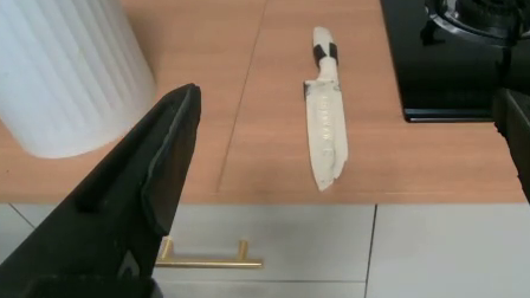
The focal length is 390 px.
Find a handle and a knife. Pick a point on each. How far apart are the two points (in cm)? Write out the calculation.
Handle: at (250, 261), depth ≈ 45.8 cm
Knife: at (327, 127), depth ≈ 41.3 cm
Gap across the image ≈ 18.7 cm
Depth gap = 45.8 − 41.3 = 4.5 cm
Total distance = √(gap across the image² + depth gap²) = √(18.7² + 4.5²) = 19.2 cm
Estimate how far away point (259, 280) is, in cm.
54.9
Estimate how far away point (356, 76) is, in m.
0.50
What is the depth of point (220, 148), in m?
0.41
